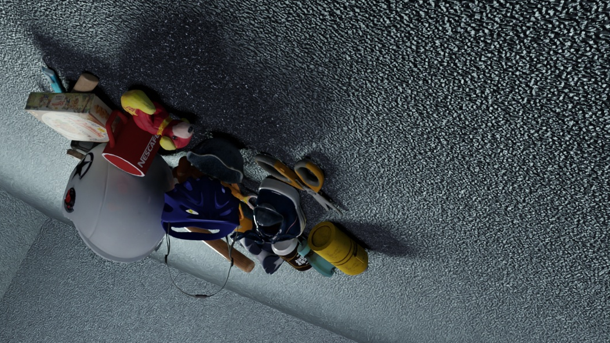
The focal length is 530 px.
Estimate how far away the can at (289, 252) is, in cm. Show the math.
Edges: (287, 239), (302, 271)
True span across the view ≈ 8.6 cm
Span in pixels = √((302 − 287)² + (271 − 239)²) = 35 px
Depth = focal length × true span / span in pixels = 530 × 8.6 / 35 = 130.2 cm
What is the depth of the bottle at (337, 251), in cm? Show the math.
Edges: (312, 227), (365, 270)
True span across the view ≈ 14.6 cm
Span in pixels = √((365 − 312)² + (270 − 227)²) = 68 px
Depth = focal length × true span / span in pixels = 530 × 14.6 / 68 = 113.8 cm
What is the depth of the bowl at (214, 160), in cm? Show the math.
Edges: (187, 153), (243, 178)
True span across the view ≈ 10.8 cm
Span in pixels = √((243 − 187)² + (178 − 153)²) = 61 px
Depth = focal length × true span / span in pixels = 530 × 10.8 / 61 = 93.8 cm
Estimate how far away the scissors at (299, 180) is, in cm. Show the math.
Edges: (255, 157), (342, 211)
True span across the view ≈ 18.4 cm
Span in pixels = √((342 − 255)² + (211 − 157)²) = 102 px
Depth = focal length × true span / span in pixels = 530 × 18.4 / 102 = 95.6 cm
